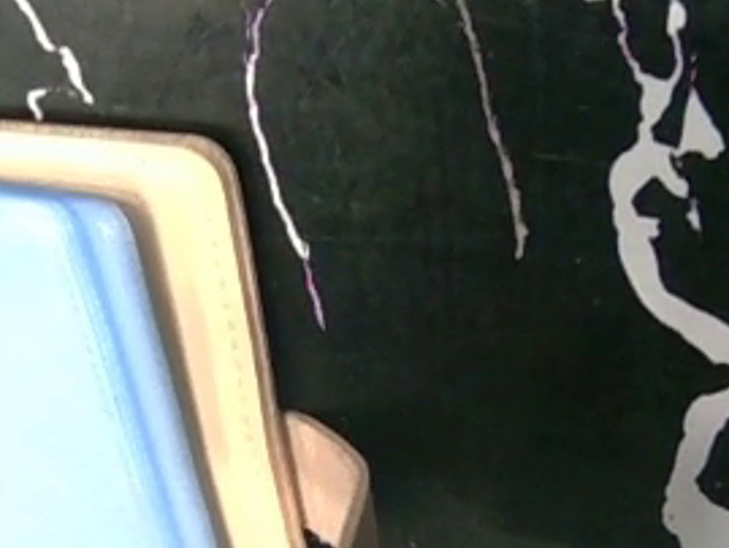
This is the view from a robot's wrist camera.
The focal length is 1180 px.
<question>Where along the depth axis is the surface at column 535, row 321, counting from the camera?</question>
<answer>approximately 136 mm</answer>
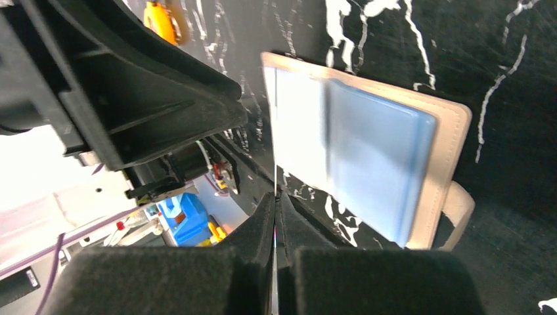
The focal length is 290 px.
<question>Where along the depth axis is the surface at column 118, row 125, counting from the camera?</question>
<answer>approximately 153 mm</answer>
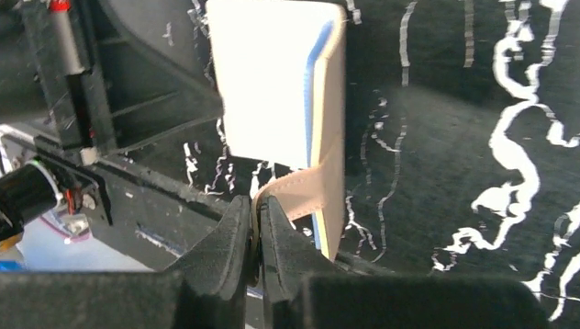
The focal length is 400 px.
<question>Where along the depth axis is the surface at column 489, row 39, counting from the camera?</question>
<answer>approximately 177 mm</answer>
